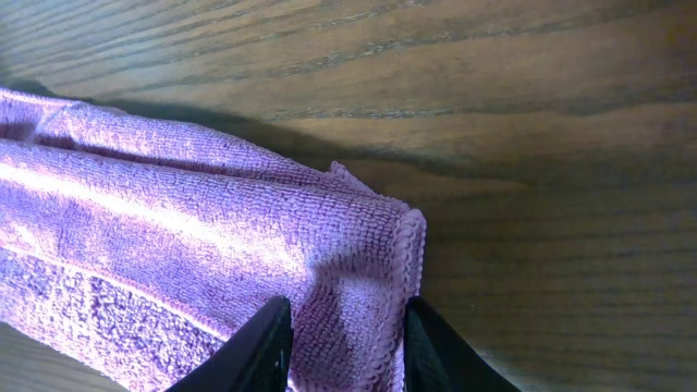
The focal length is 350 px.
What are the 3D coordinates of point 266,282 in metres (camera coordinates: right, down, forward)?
(-0.026, 0.029, 0.118)

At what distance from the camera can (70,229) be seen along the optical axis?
16.5cm

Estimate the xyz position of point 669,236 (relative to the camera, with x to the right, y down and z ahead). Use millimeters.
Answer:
(82, 11, 89)

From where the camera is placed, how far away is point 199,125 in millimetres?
144

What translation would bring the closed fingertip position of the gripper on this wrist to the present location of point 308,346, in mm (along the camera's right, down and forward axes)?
(-11, 10, 10)

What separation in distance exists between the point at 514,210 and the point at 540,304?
0.027 metres

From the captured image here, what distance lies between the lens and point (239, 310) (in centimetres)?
12.3

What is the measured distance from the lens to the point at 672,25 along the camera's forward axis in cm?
9.1

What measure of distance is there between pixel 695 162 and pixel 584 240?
0.031 metres

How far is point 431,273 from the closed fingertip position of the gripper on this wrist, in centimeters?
3.3

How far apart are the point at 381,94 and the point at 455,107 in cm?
2.6

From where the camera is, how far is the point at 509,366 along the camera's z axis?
0.100 m

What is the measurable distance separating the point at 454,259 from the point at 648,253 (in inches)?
1.90

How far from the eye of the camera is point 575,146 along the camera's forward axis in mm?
98

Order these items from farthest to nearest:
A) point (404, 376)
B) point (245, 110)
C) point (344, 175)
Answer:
point (245, 110) → point (344, 175) → point (404, 376)

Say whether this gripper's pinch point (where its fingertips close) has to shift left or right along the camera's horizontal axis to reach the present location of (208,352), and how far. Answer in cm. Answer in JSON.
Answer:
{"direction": "left", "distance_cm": 5.0}

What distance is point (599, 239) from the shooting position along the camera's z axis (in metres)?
0.094

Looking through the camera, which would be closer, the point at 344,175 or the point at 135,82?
the point at 344,175

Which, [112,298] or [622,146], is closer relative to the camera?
[622,146]

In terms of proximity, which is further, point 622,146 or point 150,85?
point 150,85

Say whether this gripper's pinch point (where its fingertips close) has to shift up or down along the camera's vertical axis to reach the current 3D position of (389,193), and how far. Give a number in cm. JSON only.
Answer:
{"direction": "up", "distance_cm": 3.5}

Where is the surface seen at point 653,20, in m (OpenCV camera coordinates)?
(0.082, -0.046, 0.093)

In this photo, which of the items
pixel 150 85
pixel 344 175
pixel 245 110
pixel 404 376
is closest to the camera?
pixel 404 376

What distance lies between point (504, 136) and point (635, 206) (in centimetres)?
3.8

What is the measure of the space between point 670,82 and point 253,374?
4.75 inches

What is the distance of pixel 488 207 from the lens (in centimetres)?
10.6

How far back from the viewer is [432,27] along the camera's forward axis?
0.117 meters
